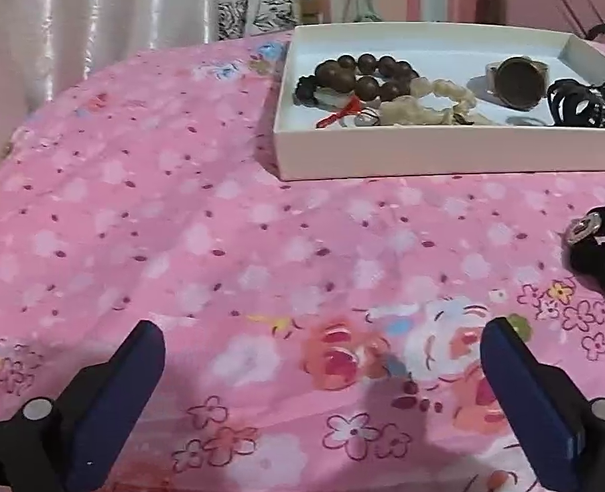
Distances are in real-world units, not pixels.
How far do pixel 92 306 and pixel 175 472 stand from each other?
0.095 metres

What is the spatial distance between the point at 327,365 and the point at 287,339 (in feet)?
0.067

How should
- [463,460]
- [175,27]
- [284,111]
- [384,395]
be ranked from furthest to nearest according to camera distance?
1. [175,27]
2. [284,111]
3. [384,395]
4. [463,460]

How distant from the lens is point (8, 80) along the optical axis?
0.320m

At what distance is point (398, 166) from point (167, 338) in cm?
15.9

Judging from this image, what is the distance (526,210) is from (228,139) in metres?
0.201

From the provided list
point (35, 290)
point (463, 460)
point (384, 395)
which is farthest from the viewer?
point (35, 290)

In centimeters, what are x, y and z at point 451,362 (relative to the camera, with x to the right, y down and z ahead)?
(5.7, 4.6, 15.0)

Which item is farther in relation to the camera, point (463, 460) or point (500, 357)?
point (463, 460)

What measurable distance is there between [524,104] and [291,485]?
1.031 feet

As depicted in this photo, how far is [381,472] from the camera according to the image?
122 mm

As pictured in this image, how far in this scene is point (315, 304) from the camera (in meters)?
0.179

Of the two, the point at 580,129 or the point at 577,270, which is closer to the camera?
the point at 577,270

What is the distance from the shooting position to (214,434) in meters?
0.138

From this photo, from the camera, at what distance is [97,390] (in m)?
0.077

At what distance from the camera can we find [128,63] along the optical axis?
18.39 inches

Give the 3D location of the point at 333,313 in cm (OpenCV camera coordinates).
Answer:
(1.3, 2.9, 17.5)

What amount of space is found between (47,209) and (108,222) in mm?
39

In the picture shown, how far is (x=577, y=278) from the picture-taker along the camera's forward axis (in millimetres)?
169

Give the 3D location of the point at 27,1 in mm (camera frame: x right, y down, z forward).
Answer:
(-315, -264, 326)

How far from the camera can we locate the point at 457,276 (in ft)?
0.593

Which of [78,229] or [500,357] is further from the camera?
[78,229]

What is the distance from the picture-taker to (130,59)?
47.7cm
